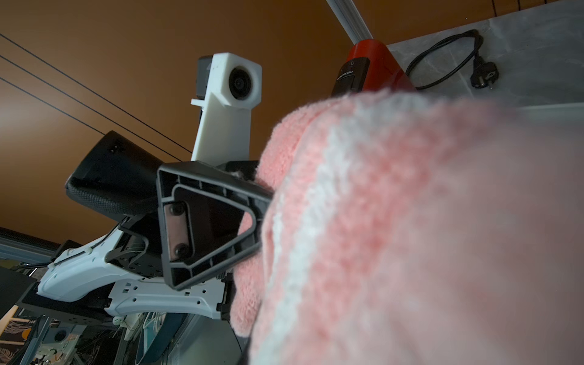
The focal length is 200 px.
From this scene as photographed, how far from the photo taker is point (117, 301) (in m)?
0.353

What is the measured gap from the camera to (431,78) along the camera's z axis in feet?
1.579

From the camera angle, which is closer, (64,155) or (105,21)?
(105,21)

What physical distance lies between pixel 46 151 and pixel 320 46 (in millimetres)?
803

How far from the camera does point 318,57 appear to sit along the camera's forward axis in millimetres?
692

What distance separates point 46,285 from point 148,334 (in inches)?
28.17

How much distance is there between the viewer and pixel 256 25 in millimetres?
591

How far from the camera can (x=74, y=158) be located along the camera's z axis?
0.521m

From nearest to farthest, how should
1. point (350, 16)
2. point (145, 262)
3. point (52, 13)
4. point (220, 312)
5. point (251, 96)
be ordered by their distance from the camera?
point (251, 96)
point (145, 262)
point (220, 312)
point (52, 13)
point (350, 16)

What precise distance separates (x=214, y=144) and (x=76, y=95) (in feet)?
1.885

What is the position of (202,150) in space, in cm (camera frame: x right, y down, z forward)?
(-6.2, -1.9, 15.2)

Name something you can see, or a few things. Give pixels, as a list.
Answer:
- pink cloth (411, 220)

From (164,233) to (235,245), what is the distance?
0.049 m

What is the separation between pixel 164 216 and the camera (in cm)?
11.5

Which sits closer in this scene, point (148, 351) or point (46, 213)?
point (46, 213)

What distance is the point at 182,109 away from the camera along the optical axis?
0.575 meters

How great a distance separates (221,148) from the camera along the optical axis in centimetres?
15.9

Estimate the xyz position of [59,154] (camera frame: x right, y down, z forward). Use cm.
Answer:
(-56.1, -5.5, 50.7)
